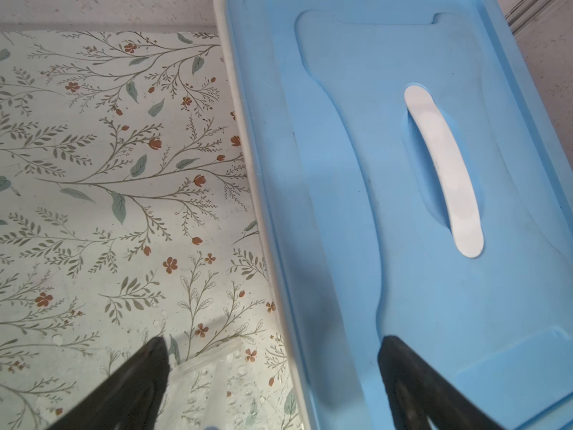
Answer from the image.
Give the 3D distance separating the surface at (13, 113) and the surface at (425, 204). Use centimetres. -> roughly 45 centimetres
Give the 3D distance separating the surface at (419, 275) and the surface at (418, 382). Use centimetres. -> roughly 7 centimetres
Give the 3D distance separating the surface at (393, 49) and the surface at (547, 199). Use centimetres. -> roughly 14 centimetres
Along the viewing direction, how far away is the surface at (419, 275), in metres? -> Approximately 0.13 metres.
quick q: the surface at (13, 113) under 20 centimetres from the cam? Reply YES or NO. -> NO.
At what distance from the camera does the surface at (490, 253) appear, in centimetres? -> 15 centimetres.
